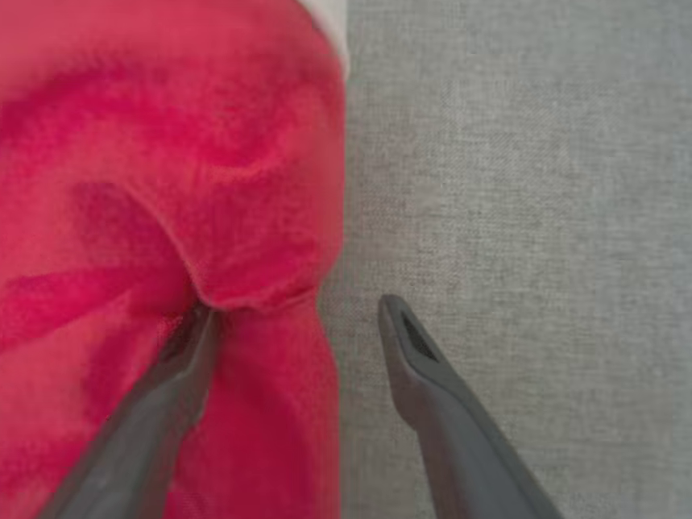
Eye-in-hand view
Q: Of the two, the spot at pixel [681, 2] and the spot at pixel [391, 517], which is closest to the camera? Answer in a sentence.
A: The spot at pixel [391, 517] is closer to the camera.
Q: How distant is the spot at pixel [411, 97] from the spot at pixel [391, 517]? Tell me briefly.
A: Approximately 4.9 inches.
Q: Estimate depth: the spot at pixel [586, 209]. Answer in a sentence.
A: It's roughly 4.7 inches from the lens.
